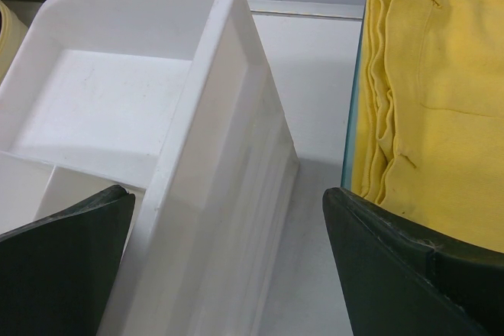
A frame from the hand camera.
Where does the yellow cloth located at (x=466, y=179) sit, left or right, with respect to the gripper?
Right
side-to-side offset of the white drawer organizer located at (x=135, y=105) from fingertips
Left 2.3 inches
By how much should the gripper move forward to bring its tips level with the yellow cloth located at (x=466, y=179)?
2.8 inches
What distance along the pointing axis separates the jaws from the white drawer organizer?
2.9 inches
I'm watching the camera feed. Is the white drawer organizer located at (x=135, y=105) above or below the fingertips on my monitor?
Above
